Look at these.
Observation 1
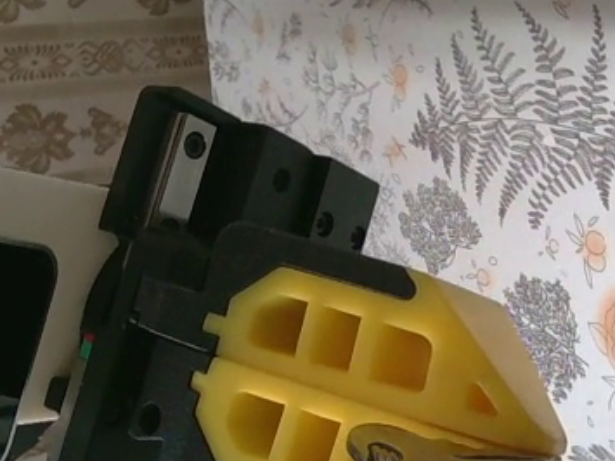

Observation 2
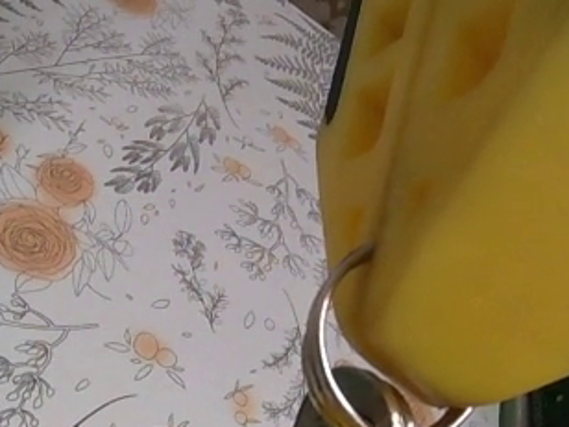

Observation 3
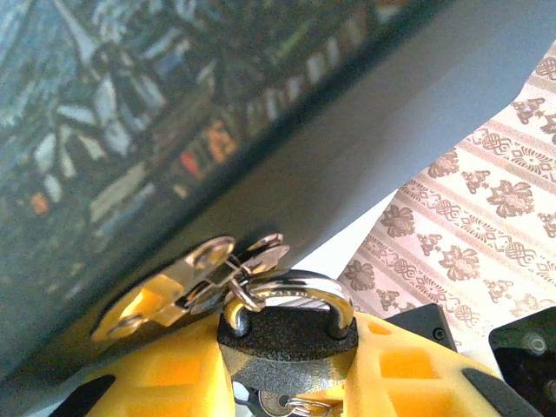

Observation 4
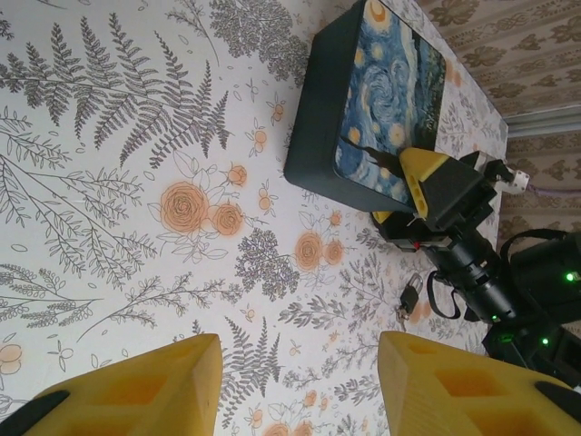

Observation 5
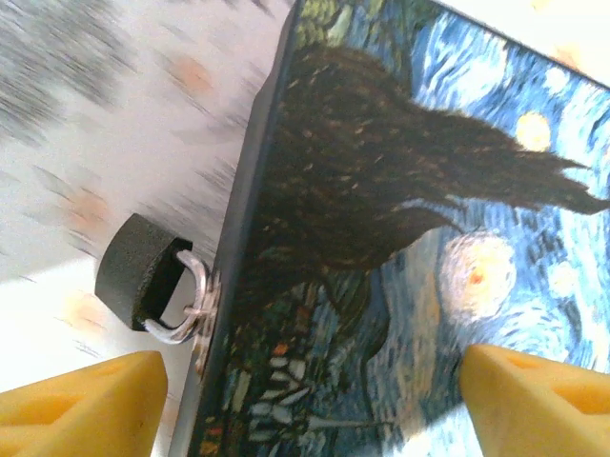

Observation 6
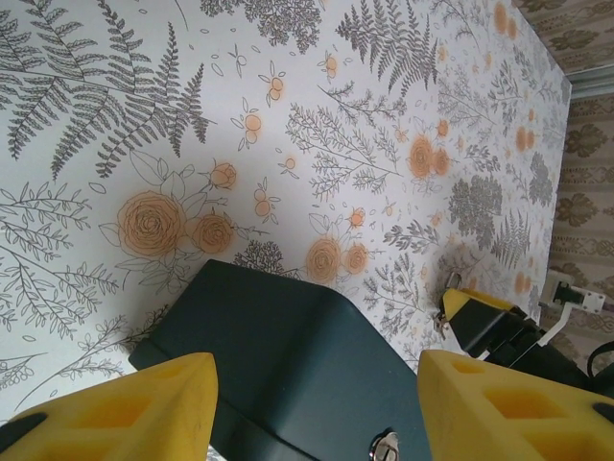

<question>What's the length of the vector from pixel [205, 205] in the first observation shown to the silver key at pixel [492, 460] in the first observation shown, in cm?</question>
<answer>8.9 cm</answer>
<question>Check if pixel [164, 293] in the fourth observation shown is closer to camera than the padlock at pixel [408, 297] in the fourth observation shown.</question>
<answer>Yep</answer>
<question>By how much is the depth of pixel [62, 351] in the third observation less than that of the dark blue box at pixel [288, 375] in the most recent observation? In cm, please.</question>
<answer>8.8 cm</answer>
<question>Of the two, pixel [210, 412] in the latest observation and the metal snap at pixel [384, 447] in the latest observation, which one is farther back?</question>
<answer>The metal snap at pixel [384, 447] in the latest observation</answer>
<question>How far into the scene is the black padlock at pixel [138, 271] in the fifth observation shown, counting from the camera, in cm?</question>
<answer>11.3 cm</answer>
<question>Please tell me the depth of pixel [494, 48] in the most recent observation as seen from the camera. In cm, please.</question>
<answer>49.9 cm</answer>
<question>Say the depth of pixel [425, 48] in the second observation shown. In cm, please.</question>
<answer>7.5 cm</answer>
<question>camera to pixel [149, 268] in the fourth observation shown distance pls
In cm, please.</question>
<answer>25.9 cm</answer>
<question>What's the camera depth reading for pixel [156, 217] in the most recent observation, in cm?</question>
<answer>22.7 cm</answer>
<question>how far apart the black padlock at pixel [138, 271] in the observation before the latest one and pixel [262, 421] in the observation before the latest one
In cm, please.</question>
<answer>6.0 cm</answer>
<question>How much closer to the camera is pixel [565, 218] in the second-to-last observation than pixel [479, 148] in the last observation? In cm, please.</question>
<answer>38.4 cm</answer>
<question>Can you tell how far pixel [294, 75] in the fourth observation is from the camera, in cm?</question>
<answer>35.3 cm</answer>
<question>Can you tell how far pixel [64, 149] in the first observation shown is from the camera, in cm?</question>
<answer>70.0 cm</answer>
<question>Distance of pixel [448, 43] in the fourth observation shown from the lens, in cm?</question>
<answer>62.5 cm</answer>
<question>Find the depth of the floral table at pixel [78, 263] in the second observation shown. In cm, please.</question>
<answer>30.0 cm</answer>
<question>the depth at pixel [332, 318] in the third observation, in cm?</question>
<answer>7.4 cm</answer>
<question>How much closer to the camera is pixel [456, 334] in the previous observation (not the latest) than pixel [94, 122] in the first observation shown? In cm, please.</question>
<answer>60.8 cm</answer>
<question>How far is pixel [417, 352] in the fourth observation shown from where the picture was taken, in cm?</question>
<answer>7.7 cm</answer>
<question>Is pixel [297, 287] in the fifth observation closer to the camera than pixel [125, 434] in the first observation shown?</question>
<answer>Yep</answer>
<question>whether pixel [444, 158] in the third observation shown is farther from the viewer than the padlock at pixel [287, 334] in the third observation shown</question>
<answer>Yep</answer>
